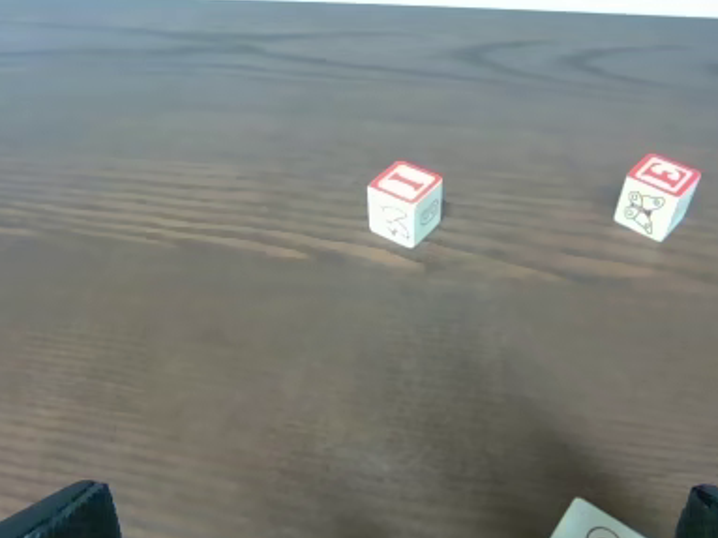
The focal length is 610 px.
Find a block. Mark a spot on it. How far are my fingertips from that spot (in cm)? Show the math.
Where the fingertips would meet: pixel (385, 516), depth ~ 9.5 cm
Block: pixel (405, 194), depth ~ 31.4 cm
Forward = object depth - fingertip depth = 31.4 - 9.5 = 21.9 cm
Right of the fingertips ~ 0.8 cm
Down from the fingertips ~ -8.9 cm
Straight-line distance = sqrt(forward**2 + right**2 + down**2) = sqrt(21.9**2 + 0.8**2 + (-8.9)**2) = 23.7 cm
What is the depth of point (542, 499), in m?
0.232
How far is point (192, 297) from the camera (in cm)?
30.9
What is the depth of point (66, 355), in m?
0.285
